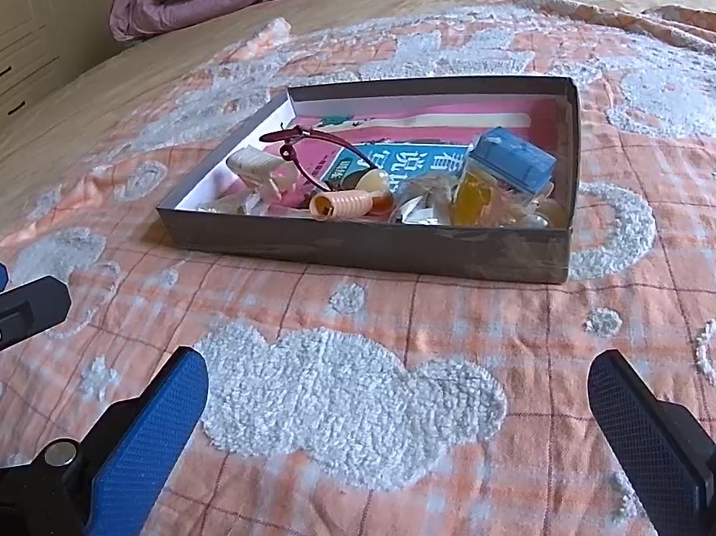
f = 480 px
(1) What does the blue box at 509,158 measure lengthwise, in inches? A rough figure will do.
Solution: 2 in
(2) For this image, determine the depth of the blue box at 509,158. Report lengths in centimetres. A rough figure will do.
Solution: 26 cm
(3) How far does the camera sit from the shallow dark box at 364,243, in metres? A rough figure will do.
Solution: 0.28 m
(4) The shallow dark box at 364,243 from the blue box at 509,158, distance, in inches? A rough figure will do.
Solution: 4 in
